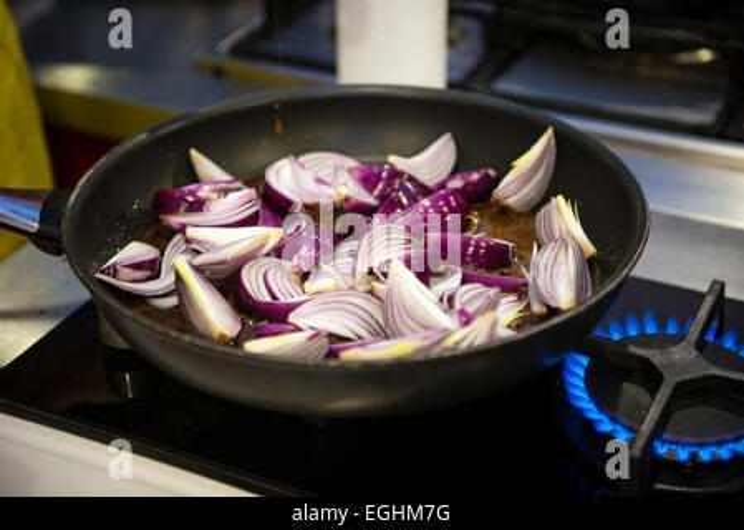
[request] What depth would a depth sensor at the camera report for the sliced onion at (393, 346)? Measure in millimetres. A rough figure will do.
[reply] Roughly 651 mm from the viewpoint.
